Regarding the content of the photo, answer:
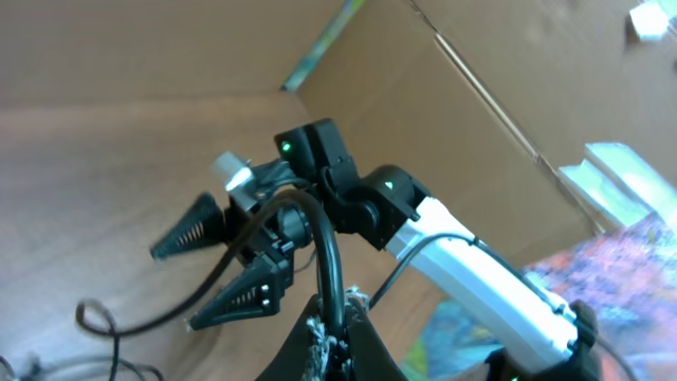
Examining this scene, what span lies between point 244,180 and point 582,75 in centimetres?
75.9

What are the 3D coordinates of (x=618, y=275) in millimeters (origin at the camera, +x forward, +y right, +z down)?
(793, 650, 197)

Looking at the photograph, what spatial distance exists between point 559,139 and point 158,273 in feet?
2.82

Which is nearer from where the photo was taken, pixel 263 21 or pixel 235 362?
pixel 235 362

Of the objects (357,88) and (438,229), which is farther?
(357,88)

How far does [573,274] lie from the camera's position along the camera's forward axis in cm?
84.3

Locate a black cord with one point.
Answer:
[330,254]

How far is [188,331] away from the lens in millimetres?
556

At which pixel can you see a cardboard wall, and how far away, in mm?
(424, 116), 919 mm

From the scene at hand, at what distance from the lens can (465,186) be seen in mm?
907

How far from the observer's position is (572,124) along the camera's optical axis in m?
0.74

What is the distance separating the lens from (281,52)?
923 millimetres

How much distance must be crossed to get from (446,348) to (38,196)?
3.599ft

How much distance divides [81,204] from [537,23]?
946 millimetres

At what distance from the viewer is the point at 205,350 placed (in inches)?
21.86

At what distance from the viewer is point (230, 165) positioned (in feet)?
0.98

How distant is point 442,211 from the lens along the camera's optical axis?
0.35 m

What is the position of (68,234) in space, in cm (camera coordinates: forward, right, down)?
(52.8, -42.1, 6.7)

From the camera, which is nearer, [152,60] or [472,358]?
[152,60]
